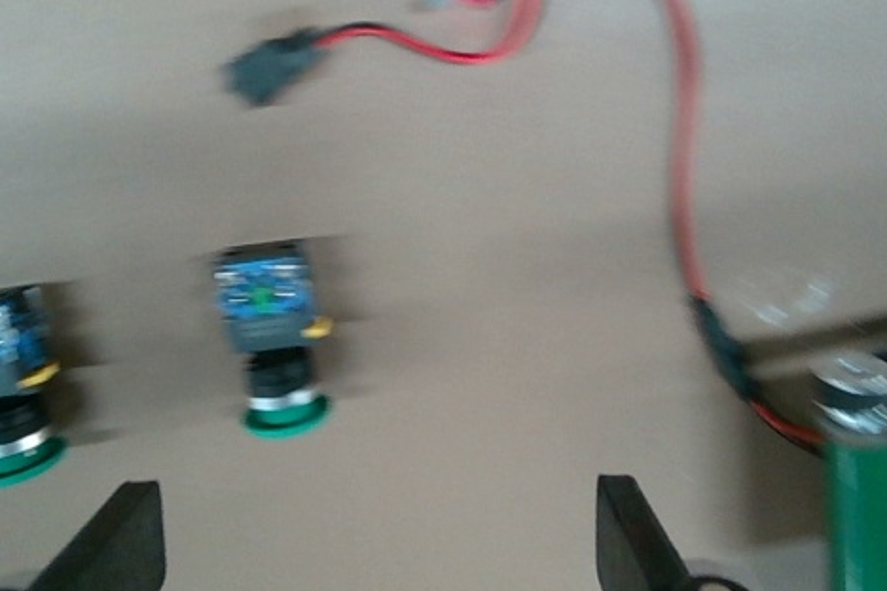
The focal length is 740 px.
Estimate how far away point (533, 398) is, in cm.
34.2
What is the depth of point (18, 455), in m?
0.303
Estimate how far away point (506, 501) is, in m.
0.354
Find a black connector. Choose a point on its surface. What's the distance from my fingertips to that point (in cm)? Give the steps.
Where the fingertips would meet: at (384, 494), depth ≈ 16.4 cm
Black connector: at (275, 65), depth ≈ 28.7 cm
Ahead = object depth - fingertip depth = 28.7 - 16.4 = 12.3 cm
Right of the fingertips ≈ -5.0 cm
Down from the fingertips ≈ -12.1 cm
Distance = √(ahead² + right² + down²) = √(12.3² + (-5.0)² + (-12.1)²) = 18.0 cm
